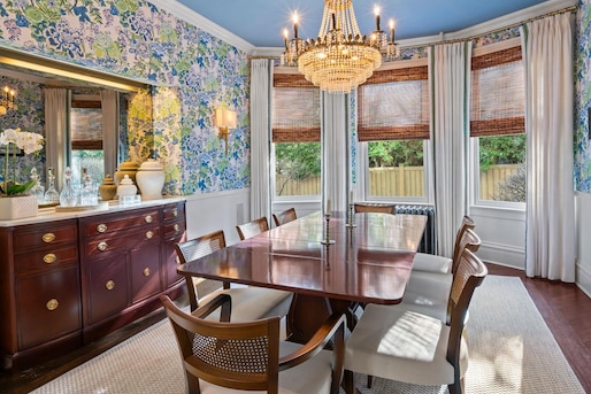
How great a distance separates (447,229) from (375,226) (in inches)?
84.0

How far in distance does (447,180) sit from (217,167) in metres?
2.97

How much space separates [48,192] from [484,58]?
4.83 metres

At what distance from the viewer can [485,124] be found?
4319 millimetres

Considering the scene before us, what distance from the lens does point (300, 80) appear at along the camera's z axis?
5115 millimetres

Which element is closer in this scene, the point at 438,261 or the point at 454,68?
the point at 438,261

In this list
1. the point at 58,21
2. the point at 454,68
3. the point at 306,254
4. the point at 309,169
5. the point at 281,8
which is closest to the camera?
the point at 306,254

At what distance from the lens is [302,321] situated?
6.84 feet

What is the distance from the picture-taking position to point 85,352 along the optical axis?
2632mm

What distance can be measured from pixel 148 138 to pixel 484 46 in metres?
4.15

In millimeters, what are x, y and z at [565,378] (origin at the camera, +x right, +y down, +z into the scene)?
(1597, 1070, 2122)

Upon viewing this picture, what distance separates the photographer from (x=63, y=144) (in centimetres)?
312

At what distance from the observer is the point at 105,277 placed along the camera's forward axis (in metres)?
2.82

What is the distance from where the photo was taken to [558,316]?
297 centimetres

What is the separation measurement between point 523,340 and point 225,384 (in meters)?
2.34

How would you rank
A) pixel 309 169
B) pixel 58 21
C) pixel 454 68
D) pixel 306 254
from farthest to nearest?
pixel 309 169 → pixel 454 68 → pixel 58 21 → pixel 306 254

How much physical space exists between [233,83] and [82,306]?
3.26 metres

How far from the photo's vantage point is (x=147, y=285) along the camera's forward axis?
3.22 metres

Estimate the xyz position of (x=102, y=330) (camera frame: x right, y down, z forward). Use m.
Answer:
(-1.47, 1.01, 2.83)

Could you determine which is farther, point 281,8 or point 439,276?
point 281,8

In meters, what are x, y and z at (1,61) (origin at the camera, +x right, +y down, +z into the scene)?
(-2.03, -0.94, 2.47)

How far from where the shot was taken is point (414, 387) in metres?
2.08

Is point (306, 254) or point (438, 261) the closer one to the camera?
point (306, 254)
